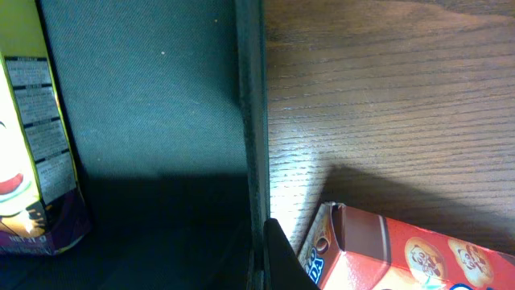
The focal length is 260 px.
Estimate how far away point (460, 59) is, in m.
0.127
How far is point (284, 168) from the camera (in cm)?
14.9
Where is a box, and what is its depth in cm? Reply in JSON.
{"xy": [45, 225], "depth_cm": 12.6}
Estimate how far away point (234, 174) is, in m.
0.145
